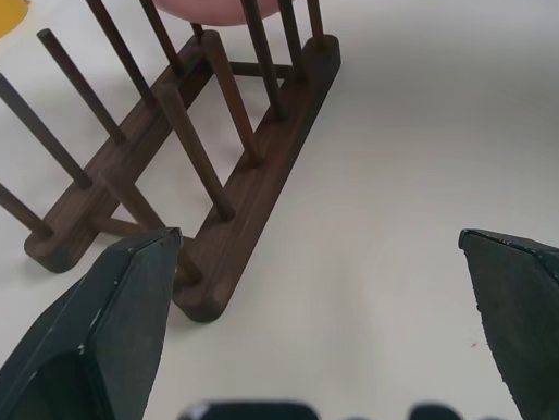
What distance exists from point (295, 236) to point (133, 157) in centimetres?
10.7

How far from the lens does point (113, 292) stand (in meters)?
0.069

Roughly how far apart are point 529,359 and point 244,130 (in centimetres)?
14.4

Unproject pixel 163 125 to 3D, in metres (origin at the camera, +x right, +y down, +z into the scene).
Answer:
(-0.070, -0.051, 0.262)

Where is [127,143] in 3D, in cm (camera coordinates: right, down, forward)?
(-8.6, -3.8, 24.4)

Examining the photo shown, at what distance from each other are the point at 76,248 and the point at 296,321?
0.119 m

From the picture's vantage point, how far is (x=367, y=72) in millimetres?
263

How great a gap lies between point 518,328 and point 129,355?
0.233ft

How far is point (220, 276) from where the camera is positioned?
0.181m

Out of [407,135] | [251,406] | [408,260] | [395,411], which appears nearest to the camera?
[251,406]

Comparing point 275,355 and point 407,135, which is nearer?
point 275,355

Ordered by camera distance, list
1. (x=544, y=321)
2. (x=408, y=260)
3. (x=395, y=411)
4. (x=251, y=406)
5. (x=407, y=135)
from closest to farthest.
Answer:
(x=251, y=406) < (x=544, y=321) < (x=395, y=411) < (x=408, y=260) < (x=407, y=135)

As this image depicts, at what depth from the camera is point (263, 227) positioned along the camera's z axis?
0.209 m

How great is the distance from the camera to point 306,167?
0.745 ft

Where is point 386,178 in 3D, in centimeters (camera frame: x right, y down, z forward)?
(5.2, -1.5, 21.1)

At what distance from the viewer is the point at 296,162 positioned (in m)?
0.231

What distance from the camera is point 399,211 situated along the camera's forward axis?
198mm

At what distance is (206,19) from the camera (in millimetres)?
242

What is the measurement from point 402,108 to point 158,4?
0.151 metres

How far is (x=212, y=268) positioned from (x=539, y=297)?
0.130 m

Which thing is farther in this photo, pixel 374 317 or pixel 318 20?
pixel 318 20

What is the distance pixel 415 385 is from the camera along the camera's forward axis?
6.00 inches
